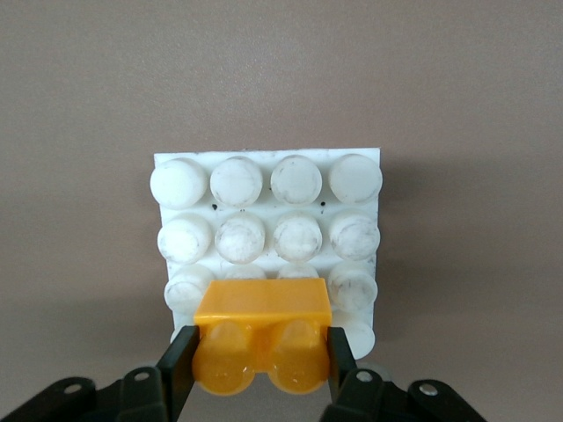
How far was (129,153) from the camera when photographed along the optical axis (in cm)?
19.7

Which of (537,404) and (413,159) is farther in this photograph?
(537,404)

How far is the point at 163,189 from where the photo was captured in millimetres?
180

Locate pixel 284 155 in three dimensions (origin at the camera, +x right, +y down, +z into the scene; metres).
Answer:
(0.000, -0.033, 0.187)

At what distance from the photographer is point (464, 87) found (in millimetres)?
186

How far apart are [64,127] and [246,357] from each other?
163 mm

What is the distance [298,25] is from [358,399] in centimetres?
17.4

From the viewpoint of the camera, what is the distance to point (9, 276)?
0.217 m

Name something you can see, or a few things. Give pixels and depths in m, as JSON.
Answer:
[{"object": "yellow block", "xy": [262, 338], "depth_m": 0.148}]

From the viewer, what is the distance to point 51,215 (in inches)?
8.11

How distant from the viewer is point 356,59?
0.183 meters

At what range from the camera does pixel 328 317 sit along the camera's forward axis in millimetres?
149

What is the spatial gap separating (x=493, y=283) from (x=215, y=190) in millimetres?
185

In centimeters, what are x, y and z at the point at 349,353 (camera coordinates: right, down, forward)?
(2.5, 5.4, 13.1)

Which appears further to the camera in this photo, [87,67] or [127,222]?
[127,222]

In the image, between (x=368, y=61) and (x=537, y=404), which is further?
(x=537, y=404)

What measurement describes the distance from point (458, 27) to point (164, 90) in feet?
0.529

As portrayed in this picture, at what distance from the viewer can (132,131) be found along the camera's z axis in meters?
0.194
